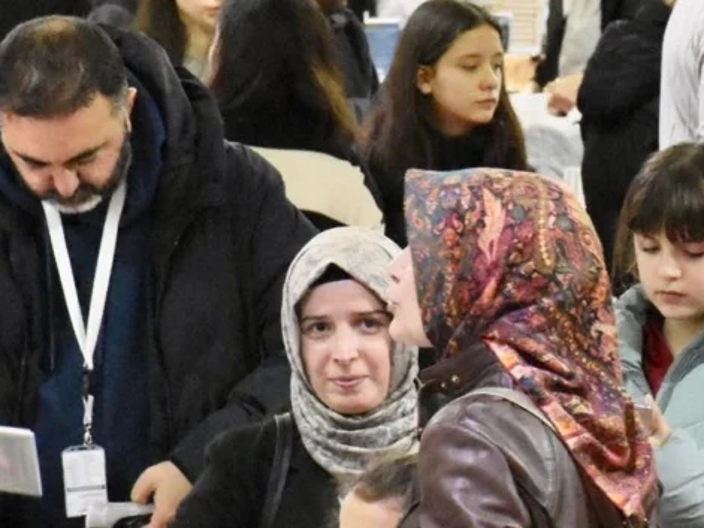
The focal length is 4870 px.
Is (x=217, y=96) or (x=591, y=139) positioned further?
(x=591, y=139)

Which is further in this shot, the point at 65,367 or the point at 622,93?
the point at 622,93

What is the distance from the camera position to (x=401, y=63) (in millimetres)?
10022

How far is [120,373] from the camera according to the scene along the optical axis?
24.3ft

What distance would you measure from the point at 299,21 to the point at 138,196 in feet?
6.78

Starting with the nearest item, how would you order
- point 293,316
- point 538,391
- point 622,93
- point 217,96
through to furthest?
1. point 538,391
2. point 293,316
3. point 217,96
4. point 622,93

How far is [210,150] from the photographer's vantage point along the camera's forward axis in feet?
24.5

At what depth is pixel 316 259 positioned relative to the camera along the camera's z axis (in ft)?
22.6

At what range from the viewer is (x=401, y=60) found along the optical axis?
1004 centimetres

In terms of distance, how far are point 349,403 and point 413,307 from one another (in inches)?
58.4

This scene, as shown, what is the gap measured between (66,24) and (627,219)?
0.89 metres

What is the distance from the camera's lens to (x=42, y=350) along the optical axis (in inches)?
290

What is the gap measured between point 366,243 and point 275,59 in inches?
94.2

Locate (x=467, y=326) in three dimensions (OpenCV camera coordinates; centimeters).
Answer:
(12, 7, 519)

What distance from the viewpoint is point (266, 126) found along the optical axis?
9.36 metres

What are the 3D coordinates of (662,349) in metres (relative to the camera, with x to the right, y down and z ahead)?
(0.47, 0.13, 7.37)

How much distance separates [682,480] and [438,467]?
5.33 feet

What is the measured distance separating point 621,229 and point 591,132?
3.78m

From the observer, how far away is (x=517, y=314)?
5.18 m

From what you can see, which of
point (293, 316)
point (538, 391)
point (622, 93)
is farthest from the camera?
point (622, 93)

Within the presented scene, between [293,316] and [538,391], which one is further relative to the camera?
[293,316]

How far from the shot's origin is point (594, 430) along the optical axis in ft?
16.8

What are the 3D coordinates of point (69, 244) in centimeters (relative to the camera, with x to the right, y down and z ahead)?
(-43, -3, 738)
